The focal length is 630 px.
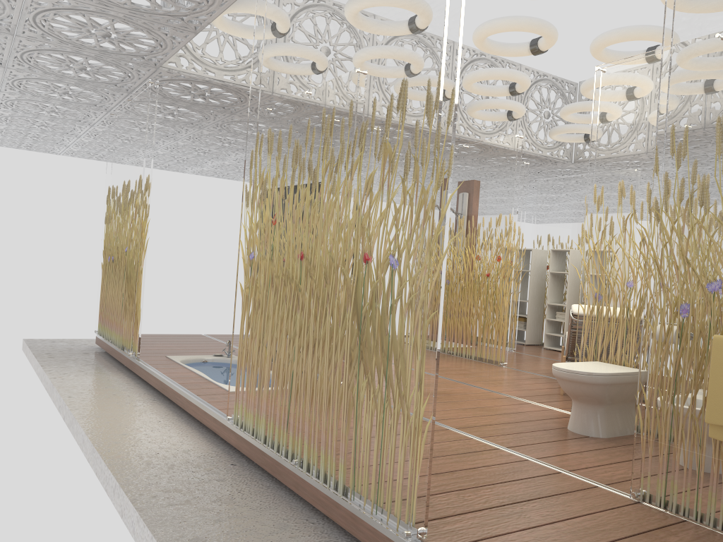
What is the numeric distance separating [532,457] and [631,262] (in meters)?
1.67

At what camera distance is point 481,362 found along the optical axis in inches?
285

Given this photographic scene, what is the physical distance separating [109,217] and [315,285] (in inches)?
195

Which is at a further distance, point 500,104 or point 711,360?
point 500,104

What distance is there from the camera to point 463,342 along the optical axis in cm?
752

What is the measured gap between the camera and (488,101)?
743 centimetres

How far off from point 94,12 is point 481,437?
4.20 m

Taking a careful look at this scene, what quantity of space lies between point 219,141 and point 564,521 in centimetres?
829

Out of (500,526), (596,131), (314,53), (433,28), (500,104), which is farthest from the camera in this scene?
(500,104)

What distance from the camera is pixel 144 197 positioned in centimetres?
603

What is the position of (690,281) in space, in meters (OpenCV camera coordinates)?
(1.42, 0.05, 2.70)

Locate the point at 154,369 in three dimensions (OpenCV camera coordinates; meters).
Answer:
(-1.76, 0.84, 5.33)

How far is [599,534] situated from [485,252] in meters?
5.03

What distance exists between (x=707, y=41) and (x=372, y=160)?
5.08 feet

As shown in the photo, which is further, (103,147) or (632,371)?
(103,147)

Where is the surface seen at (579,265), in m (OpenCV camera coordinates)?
(3.13, -0.09, 9.01)

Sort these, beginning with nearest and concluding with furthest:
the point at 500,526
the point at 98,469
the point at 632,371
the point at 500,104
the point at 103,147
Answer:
the point at 500,526
the point at 98,469
the point at 632,371
the point at 500,104
the point at 103,147

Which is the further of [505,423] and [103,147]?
[103,147]

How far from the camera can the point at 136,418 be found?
431 centimetres

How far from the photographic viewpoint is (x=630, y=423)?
13.7 feet

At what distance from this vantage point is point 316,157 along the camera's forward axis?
298 cm

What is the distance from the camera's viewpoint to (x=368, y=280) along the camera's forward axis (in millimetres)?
2539

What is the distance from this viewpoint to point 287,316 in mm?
3136
